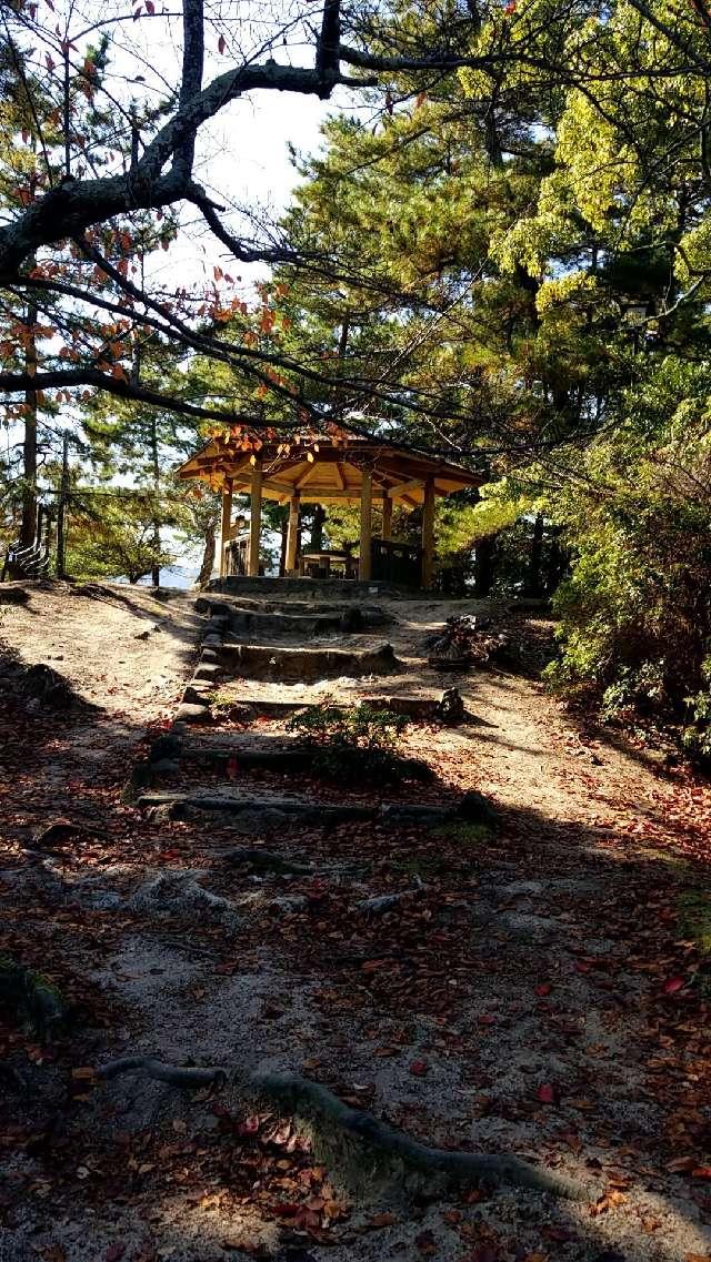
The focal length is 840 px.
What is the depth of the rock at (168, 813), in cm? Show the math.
Edges: (144, 815), (187, 810)
Actual size ≈ 33.7 cm
Size in pixels = √((187 - 144)² + (815 - 810)²) = 43 px
Depth = focal length × actual size / size in pixels = 840 × 33.7 / 43 = 658.3 cm
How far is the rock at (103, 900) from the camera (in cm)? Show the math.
Edges: (87, 901), (123, 903)
Actual size ≈ 22.2 cm
Size in pixels = √((123 - 87)² + (903 - 901)²) = 36 px
Depth = focal length × actual size / size in pixels = 840 × 22.2 / 36 = 518.0 cm
